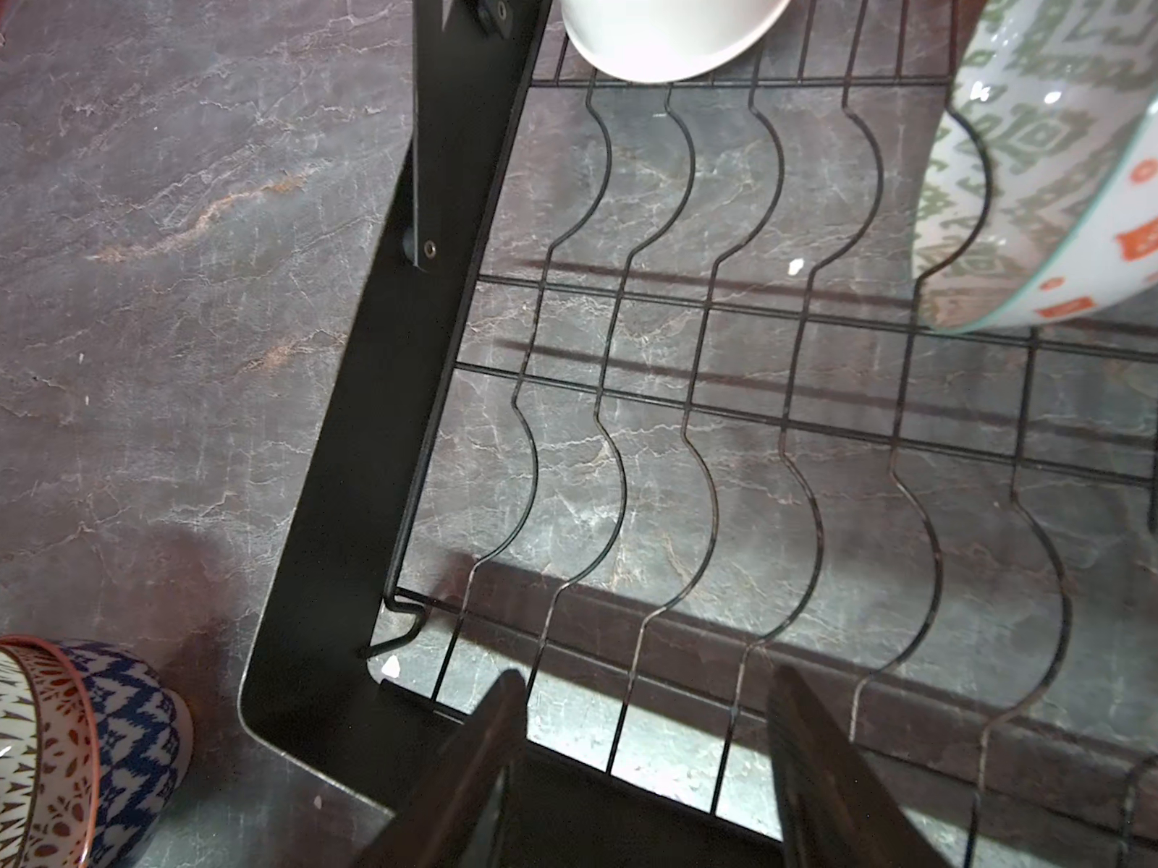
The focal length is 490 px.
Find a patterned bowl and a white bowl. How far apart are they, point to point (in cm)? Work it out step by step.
Patterned bowl: pixel (1114, 85), depth ≈ 15.0 cm
White bowl: pixel (646, 40), depth ≈ 19.3 cm
Difference in the image plane ≈ 15.0 cm
Depth difference = 19.3 - 15.0 = 4.3 cm
Straight-line distance = √(difference in the image plane² + depth difference²) = √(15.0² + 4.3²) = 15.6 cm
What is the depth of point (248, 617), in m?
0.242
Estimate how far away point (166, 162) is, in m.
0.319
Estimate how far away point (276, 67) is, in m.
0.309
